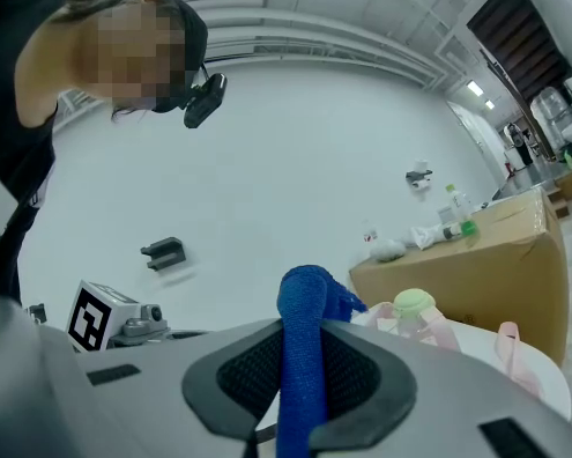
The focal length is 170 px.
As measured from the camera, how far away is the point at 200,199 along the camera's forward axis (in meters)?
0.876

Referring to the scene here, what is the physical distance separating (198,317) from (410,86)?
12.336ft

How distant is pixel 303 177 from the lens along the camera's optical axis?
1008 millimetres

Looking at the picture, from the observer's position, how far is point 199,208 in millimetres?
860

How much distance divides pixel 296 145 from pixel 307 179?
0.893ft

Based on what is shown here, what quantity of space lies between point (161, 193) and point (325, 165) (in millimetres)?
973

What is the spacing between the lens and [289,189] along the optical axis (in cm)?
97.0

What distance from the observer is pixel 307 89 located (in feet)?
4.294

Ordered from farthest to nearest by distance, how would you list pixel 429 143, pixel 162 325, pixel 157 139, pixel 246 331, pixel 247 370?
pixel 429 143 → pixel 157 139 → pixel 162 325 → pixel 246 331 → pixel 247 370

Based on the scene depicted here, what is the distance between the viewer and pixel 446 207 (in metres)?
0.861

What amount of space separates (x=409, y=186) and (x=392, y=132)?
59.9 centimetres

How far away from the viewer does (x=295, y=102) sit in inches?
48.10

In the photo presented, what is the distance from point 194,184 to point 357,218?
94.5 cm

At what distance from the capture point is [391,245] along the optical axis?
2.184 ft

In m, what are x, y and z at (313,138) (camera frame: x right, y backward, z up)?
(0.182, -1.124, 0.630)

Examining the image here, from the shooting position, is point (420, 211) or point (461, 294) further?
point (420, 211)

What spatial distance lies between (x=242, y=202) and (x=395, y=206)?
1003mm

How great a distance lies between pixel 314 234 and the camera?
35.93 inches

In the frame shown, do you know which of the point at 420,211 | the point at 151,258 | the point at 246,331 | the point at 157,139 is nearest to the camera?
the point at 246,331

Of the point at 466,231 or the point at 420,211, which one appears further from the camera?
the point at 420,211

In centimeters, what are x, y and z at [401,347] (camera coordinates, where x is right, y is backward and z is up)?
(5.0, -5.7, -5.2)

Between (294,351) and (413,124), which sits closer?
(294,351)

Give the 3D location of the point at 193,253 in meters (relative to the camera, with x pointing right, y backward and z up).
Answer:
(-0.443, -0.791, -0.116)
